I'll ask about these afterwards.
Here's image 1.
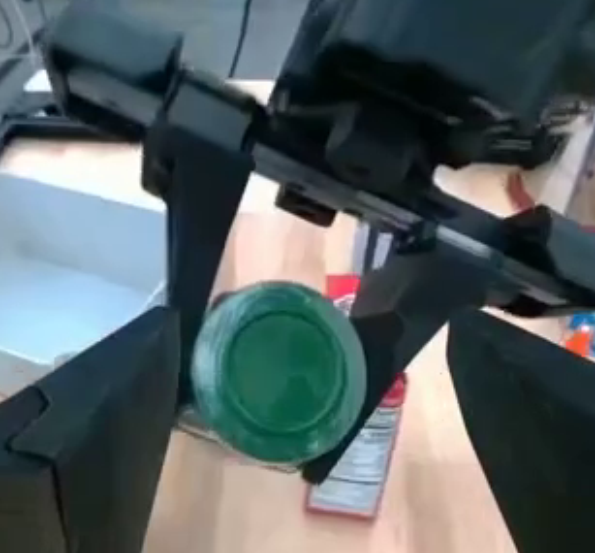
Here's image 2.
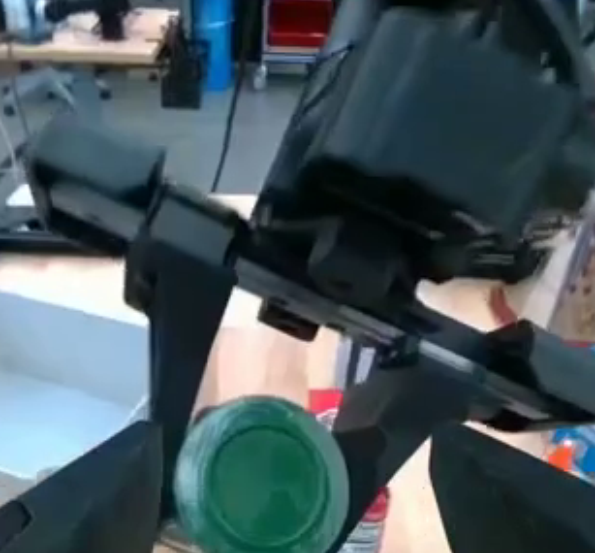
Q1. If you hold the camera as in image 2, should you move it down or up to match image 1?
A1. down

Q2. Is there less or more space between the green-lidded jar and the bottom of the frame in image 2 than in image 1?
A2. less

